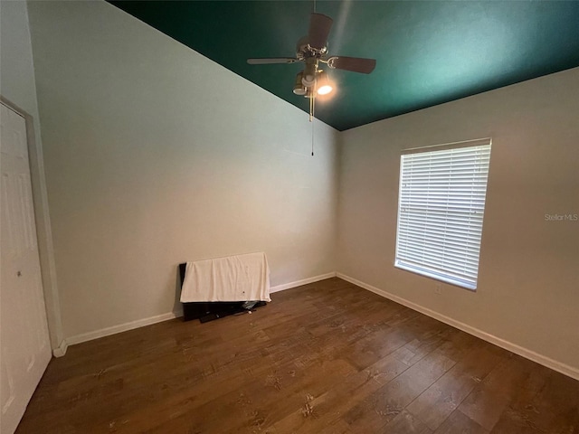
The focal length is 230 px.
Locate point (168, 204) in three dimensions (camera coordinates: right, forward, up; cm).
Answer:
(-131, 251, 13)

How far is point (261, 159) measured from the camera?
303 centimetres

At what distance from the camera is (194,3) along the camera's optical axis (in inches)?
75.9

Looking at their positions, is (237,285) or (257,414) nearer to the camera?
(257,414)

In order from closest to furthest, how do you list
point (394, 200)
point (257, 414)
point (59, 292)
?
point (257, 414), point (59, 292), point (394, 200)

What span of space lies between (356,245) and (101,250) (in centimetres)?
319

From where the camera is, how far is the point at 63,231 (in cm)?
207

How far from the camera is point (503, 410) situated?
61.1 inches

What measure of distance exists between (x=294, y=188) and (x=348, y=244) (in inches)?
51.2

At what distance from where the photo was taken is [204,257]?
2789 mm

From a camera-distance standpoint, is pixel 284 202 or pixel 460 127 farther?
pixel 284 202

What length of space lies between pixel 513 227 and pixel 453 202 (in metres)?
0.55

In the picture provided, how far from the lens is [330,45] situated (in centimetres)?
204

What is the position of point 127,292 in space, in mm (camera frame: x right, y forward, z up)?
(-1676, 2393, -779)

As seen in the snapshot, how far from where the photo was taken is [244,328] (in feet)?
8.13

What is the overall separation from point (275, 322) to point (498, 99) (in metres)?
3.09

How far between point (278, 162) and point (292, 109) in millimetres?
760

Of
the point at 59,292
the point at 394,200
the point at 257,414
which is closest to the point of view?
the point at 257,414

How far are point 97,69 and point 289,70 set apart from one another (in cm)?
179

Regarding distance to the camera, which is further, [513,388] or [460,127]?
[460,127]

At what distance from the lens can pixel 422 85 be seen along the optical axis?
2.29 m

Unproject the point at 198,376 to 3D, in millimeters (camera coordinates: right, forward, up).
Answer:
(-718, 1831, -1261)

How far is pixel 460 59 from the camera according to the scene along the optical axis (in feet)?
6.22
